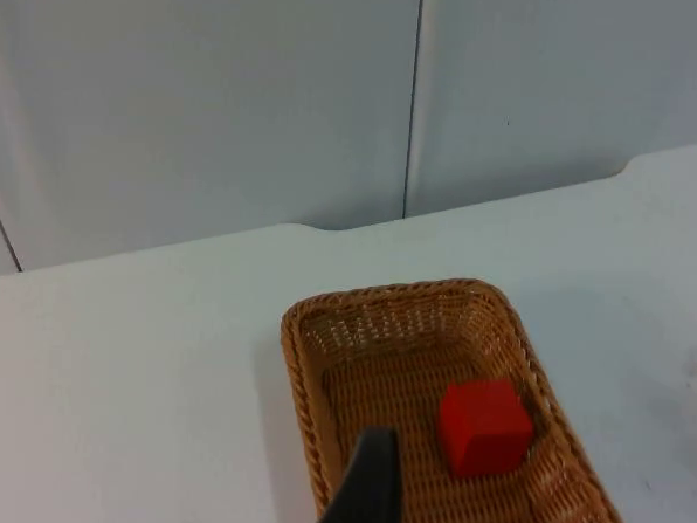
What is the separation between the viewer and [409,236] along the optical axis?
2.447 feet

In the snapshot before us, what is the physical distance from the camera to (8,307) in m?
0.659

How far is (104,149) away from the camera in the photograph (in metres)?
0.632

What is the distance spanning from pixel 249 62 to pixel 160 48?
0.242ft

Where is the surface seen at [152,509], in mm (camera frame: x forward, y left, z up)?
(514, 140, -177)

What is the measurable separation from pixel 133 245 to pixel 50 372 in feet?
0.520

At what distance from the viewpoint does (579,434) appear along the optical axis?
568mm

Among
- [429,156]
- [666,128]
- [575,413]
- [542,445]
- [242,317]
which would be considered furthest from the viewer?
[666,128]

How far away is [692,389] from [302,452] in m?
0.333

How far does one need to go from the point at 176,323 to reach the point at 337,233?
7.62 inches

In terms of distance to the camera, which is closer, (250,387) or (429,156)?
(250,387)

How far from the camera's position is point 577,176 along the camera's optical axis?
0.850m

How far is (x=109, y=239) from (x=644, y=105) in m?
0.590

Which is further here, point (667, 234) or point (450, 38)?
point (667, 234)

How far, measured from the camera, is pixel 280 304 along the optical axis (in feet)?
2.190

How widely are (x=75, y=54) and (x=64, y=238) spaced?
0.189 metres

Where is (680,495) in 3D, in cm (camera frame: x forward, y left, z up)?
(53.0, -24.6, -17.4)

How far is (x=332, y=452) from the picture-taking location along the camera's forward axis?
1.678 ft

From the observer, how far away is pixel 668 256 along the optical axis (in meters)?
0.731

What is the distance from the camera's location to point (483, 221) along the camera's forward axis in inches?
30.20

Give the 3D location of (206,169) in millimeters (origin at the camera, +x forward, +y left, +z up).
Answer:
(679, 133, 87)

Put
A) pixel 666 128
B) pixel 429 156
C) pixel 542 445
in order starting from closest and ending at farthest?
pixel 542 445 → pixel 429 156 → pixel 666 128

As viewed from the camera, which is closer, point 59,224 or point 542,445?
point 542,445
